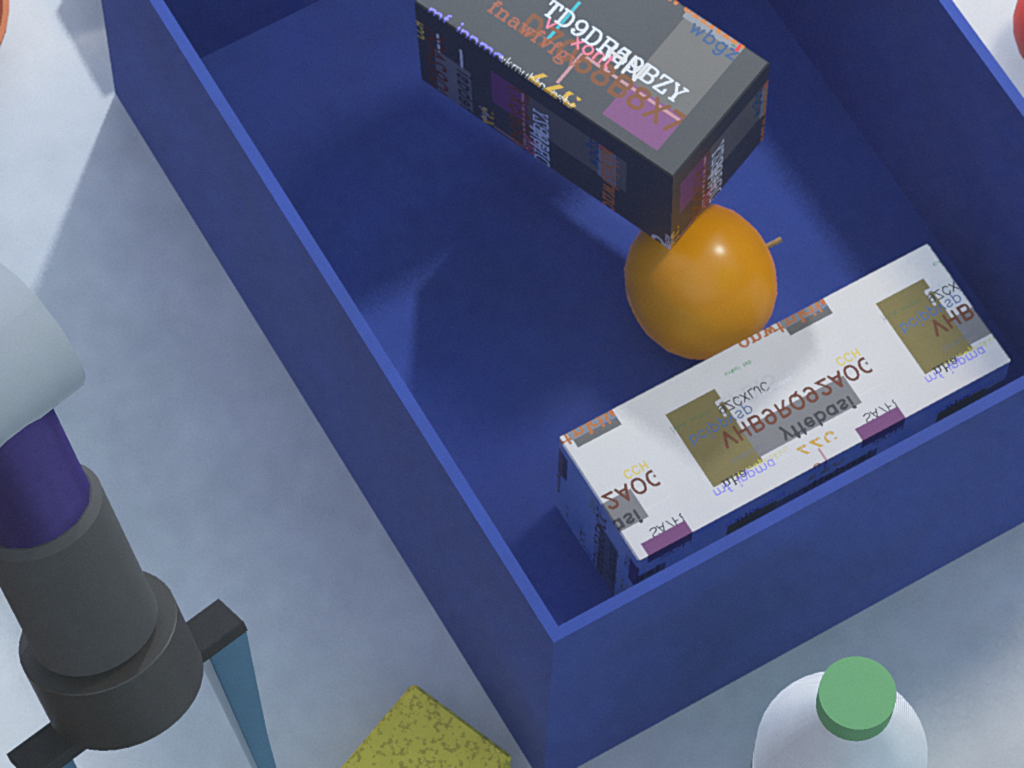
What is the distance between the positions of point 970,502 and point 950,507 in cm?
1.4

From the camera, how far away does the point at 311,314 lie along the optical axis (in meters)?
1.67

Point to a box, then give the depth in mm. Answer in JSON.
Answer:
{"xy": [606, 95], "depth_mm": 1683}

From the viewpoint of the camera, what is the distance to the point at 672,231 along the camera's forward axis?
171.8 cm

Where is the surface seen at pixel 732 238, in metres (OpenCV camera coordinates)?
(0.098, -0.065, 1.737)

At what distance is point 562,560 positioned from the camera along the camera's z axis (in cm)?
174.4

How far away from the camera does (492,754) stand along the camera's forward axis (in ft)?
5.51

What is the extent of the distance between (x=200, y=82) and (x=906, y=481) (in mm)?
343

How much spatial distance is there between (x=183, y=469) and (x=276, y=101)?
19.3 cm

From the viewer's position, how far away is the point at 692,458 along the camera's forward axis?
168.8 cm

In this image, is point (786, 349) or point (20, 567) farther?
point (786, 349)

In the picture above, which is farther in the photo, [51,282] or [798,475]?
[51,282]

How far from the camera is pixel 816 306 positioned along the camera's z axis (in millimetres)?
1721

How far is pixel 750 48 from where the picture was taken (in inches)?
73.18

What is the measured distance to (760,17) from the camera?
6.123ft

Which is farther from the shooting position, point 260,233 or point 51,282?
point 51,282

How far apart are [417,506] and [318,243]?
0.20 metres

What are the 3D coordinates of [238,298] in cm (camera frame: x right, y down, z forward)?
(-12.6, -4.0, 180.0)
